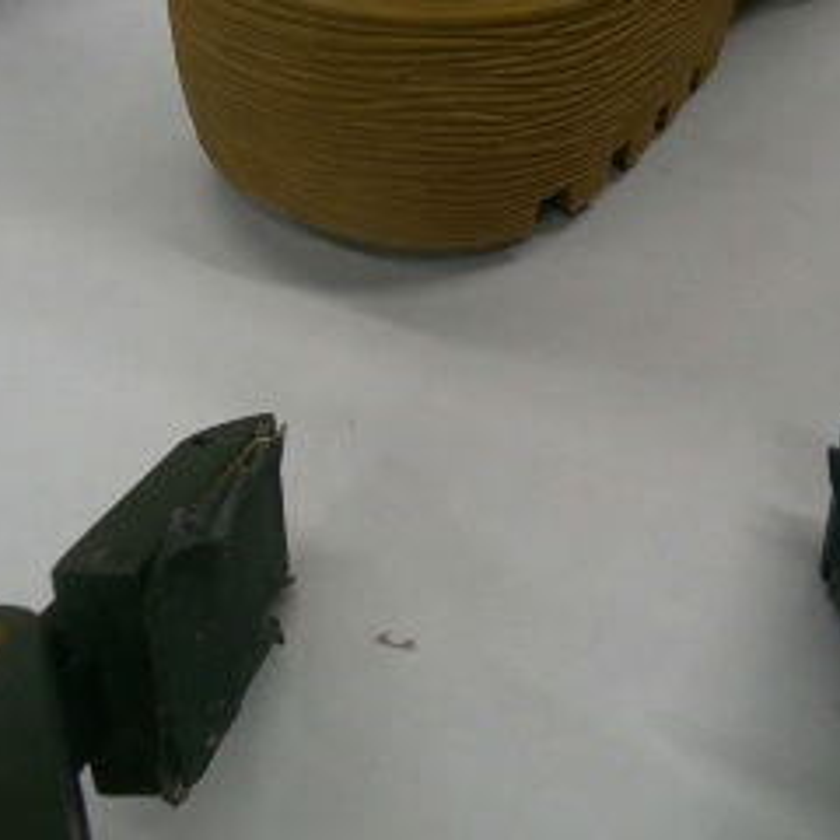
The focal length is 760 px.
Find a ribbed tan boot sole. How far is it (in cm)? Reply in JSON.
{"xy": [411, 117], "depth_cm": 11.6}
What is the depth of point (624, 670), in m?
0.098
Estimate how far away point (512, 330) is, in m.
0.131
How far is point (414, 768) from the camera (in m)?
0.092
